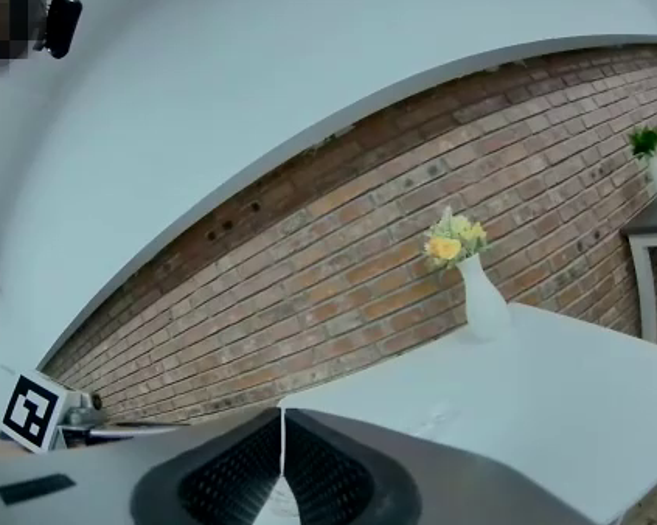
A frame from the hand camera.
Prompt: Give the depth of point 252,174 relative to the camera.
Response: That's 25.1 in.

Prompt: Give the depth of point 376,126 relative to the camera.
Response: That's 26.5 in.

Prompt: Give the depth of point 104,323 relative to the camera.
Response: That's 32.7 in.

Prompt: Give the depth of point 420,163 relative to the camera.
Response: That's 25.9 in.

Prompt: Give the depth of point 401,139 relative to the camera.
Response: That's 26.2 in.

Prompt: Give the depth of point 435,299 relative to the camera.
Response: That's 25.5 in.

